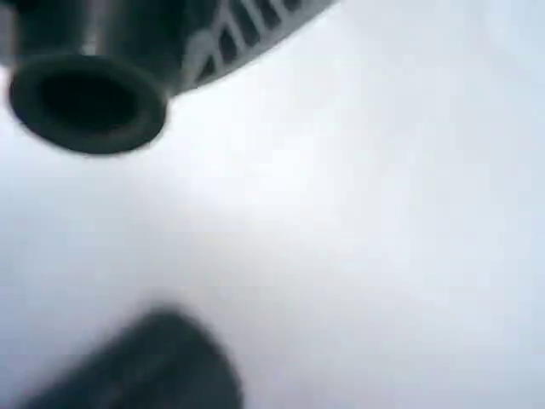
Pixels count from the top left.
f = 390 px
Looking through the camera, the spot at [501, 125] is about 13.7 centimeters away.
